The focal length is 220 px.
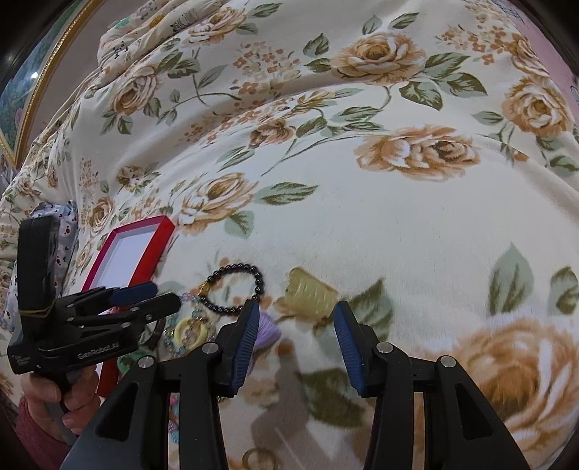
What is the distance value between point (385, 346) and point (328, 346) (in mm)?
68

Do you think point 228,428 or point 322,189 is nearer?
point 228,428

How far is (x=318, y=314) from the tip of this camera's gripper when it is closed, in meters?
0.025

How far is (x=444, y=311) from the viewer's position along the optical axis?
117 mm

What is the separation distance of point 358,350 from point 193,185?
364 mm

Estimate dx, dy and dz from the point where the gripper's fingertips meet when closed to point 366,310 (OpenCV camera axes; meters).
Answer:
(0.047, 0.006, 0.012)

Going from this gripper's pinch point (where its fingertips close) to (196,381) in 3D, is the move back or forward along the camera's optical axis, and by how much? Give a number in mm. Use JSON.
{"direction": "back", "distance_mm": 71}

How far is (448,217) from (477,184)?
6.3 cm

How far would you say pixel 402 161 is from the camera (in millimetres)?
209

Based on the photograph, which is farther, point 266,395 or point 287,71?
point 287,71

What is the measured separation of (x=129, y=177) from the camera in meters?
0.481

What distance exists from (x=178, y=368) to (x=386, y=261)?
14.7 centimetres

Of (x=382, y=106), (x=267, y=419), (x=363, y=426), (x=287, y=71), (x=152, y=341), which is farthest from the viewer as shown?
(x=287, y=71)

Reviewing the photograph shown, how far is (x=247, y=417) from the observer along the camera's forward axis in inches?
4.74

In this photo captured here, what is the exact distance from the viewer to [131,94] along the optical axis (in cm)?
35.1

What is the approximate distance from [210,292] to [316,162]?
7.57 inches

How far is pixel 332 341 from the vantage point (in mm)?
137

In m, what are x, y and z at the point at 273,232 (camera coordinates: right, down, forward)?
(-0.020, -0.015, 0.215)

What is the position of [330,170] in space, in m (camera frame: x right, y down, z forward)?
(0.041, -0.088, 0.240)

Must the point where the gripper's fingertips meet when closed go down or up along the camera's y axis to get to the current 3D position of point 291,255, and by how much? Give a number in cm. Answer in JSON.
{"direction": "up", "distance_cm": 3.0}

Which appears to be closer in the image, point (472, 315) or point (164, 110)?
point (472, 315)

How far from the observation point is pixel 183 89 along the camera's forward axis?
1.208 ft

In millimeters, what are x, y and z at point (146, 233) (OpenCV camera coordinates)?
(-265, -25, 338)

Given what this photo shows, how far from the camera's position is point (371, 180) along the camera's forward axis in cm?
21.0

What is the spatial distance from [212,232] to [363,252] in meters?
0.175

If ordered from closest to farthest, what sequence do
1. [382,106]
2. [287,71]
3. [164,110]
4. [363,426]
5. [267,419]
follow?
[363,426]
[267,419]
[382,106]
[287,71]
[164,110]

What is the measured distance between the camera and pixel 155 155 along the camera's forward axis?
45.8 centimetres
